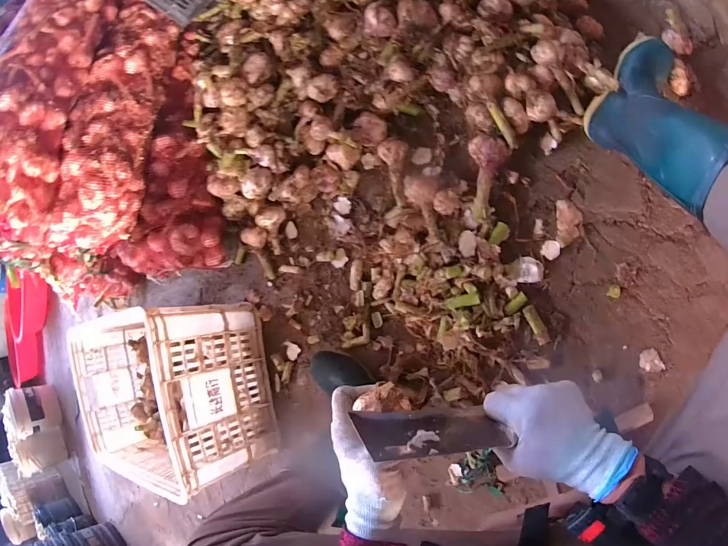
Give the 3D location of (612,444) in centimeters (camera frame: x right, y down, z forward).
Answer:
(21.3, 14.7, 24.7)

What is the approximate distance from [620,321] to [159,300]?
45.20 inches

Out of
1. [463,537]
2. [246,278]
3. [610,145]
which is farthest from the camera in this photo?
[246,278]

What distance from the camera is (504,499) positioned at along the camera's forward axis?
541 mm

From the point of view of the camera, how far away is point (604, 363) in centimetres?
48.1

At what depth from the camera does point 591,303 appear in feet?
1.636

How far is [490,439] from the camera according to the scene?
277mm

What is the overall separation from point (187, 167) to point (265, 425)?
568mm

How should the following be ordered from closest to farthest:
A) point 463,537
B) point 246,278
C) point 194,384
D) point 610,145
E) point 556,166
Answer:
1. point 463,537
2. point 610,145
3. point 556,166
4. point 194,384
5. point 246,278

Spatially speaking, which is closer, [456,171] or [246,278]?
[456,171]

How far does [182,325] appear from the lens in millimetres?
595

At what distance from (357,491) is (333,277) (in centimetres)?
47.5

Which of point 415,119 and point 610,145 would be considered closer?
point 610,145

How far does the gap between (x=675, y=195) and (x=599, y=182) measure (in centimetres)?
17.4

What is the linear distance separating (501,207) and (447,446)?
419 mm

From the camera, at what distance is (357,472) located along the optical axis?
0.259 meters

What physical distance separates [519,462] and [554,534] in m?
0.145

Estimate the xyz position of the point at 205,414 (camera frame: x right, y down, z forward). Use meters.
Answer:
(-0.295, 0.248, 0.604)

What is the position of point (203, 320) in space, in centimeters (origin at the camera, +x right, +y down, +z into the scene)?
(-30.0, 8.3, 65.1)

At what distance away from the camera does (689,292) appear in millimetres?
424

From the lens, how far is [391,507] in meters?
0.249

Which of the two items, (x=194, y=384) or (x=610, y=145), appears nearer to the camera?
(x=610, y=145)

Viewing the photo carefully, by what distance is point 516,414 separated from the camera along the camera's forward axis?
0.273 m
